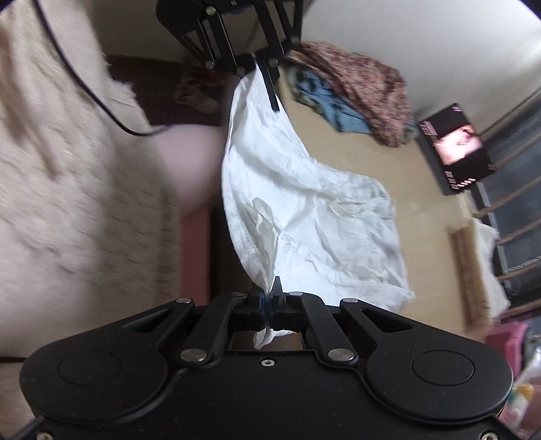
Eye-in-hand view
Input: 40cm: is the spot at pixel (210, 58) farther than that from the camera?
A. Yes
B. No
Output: B
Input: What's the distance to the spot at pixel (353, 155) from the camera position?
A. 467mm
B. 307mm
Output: A
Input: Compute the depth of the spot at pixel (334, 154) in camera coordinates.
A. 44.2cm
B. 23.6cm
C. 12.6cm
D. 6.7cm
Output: A
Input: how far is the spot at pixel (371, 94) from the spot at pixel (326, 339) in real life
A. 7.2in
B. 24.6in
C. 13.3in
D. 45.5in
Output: B
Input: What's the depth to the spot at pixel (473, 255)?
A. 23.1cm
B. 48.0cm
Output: B
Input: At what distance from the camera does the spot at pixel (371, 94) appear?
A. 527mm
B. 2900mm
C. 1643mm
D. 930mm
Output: A
